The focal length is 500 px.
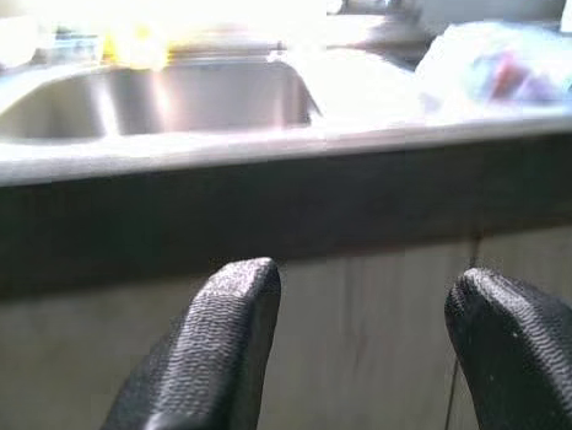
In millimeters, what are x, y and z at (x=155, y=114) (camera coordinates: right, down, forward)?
(-191, -146, 767)

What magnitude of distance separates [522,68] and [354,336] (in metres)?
0.35

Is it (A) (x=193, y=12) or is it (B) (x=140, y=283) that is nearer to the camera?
(B) (x=140, y=283)

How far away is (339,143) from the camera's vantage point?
12.77 inches

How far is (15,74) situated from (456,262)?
55.5 centimetres

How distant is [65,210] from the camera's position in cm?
30.7

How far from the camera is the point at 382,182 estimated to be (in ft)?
1.12

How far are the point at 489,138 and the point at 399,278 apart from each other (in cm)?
12.8

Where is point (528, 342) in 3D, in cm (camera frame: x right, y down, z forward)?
(3.4, 1.8, 6.8)

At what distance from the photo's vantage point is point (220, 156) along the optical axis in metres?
0.31

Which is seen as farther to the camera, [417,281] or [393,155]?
[417,281]

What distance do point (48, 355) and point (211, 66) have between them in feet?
1.72

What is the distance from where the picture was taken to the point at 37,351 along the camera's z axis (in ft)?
1.18

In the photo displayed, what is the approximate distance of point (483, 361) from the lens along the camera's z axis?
8.2 centimetres

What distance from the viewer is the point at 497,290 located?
8.3cm

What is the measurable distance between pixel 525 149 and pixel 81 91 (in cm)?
54.0

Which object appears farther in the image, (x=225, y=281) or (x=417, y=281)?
(x=417, y=281)

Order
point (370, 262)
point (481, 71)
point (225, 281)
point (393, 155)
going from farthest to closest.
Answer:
point (481, 71), point (370, 262), point (393, 155), point (225, 281)

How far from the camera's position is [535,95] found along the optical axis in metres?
0.53

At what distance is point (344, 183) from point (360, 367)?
0.599ft

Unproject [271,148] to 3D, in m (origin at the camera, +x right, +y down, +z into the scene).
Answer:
(-0.008, -0.041, 0.315)

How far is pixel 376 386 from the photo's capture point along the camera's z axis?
0.44 metres

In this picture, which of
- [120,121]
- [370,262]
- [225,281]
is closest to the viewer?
[225,281]
